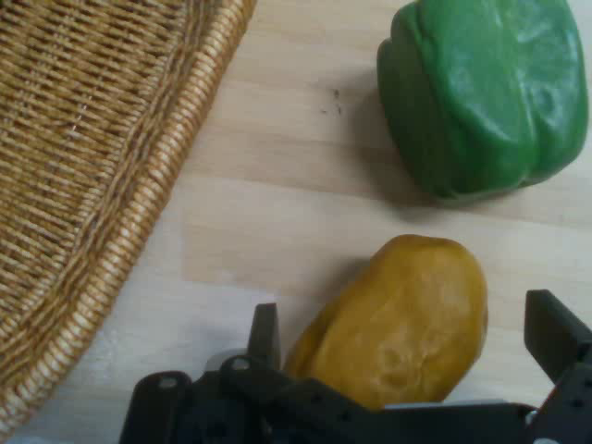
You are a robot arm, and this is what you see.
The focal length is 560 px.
- the spot at pixel (501, 376) camera depth: 24.1 centimetres
- which nearer the spot at pixel (108, 95) or the spot at pixel (74, 364): the spot at pixel (74, 364)
- the spot at pixel (107, 371) distance to camera: 24.1 centimetres
- lens-to-spot at pixel (123, 20) distance: 26.5 centimetres
- the spot at pixel (138, 357) depth: 24.2 centimetres
- the spot at pixel (250, 145) depth from viewpoint: 26.0 centimetres
